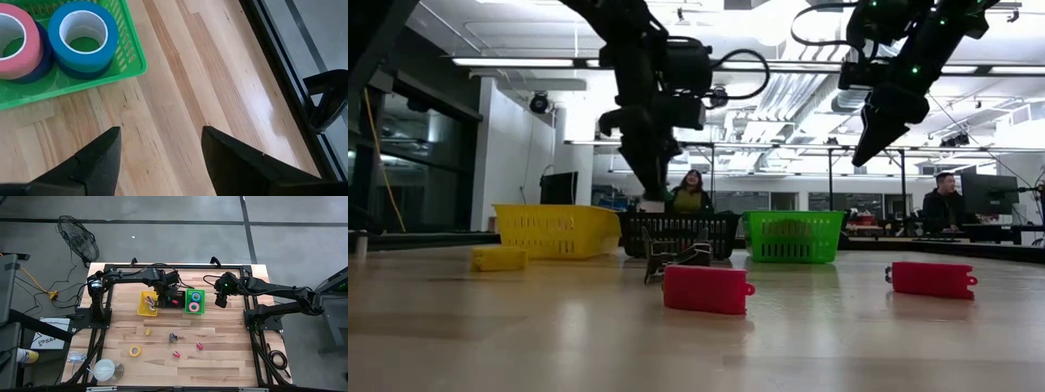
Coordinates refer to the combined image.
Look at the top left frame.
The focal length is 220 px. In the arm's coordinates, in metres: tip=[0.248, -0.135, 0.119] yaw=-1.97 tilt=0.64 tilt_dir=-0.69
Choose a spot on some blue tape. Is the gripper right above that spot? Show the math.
Blue tape: pixel (84, 32)
Spot straight below the gripper: (127, 145)
Gap right in the image: about -0.052 m
Gap up in the image: about 0.113 m
Image right, in the arm's axes = (cos(yaw), sin(yaw)) = (cos(-1.97), sin(-1.97)) = (-0.389, -0.921)
Image up, in the arm's axes = (-sin(yaw), cos(yaw)) = (0.921, -0.389)
Move = gap right * image right + gap up * image up = -0.052 * (-0.389, -0.921) + 0.113 * (0.921, -0.389) = (0.124, 0.004) m
Goal = tip + move = (0.248, -0.135) + (0.124, 0.004) = (0.372, -0.131) m
Distance to move = sqrt(0.124^2 + 0.004^2) = 0.124 m
Lined up (within 0.02 m)? 0.124 >= 0.02, so no
